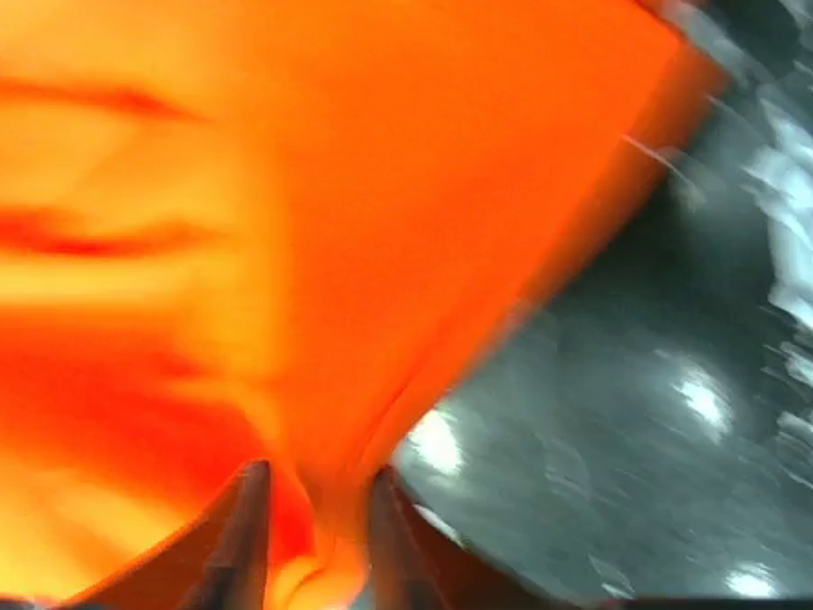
L/R of the orange cloth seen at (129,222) w.r.t. gripper: Left.
the orange cloth approach depth from the fingertips: 71 mm.
